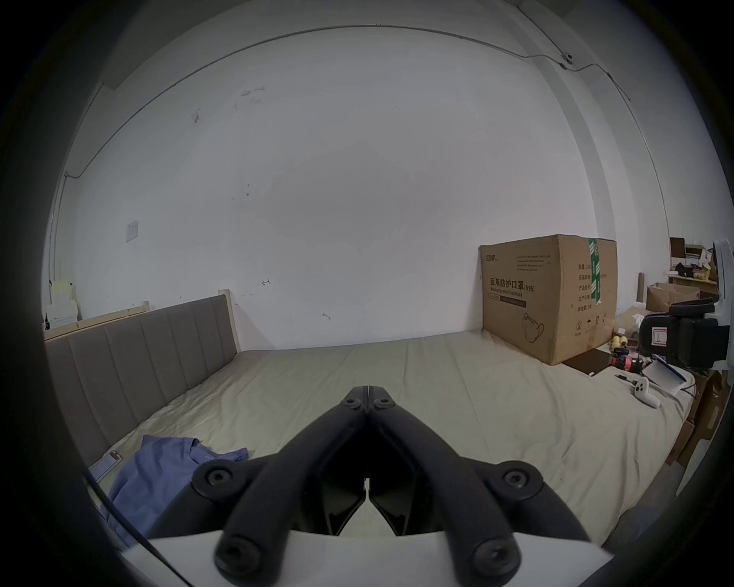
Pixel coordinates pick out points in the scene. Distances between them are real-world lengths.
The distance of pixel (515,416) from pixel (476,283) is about 88.3 cm.
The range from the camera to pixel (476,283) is 117.5 cm.
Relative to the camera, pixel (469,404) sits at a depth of 52.7 cm.
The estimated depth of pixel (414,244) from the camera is 113.8 cm.
